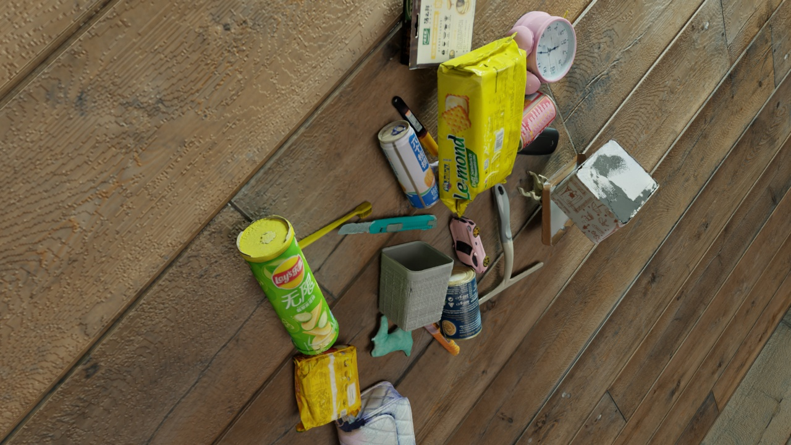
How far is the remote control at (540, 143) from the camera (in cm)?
102.8
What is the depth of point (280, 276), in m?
0.727
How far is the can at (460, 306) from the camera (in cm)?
98.9
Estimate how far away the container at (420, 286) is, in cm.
91.0
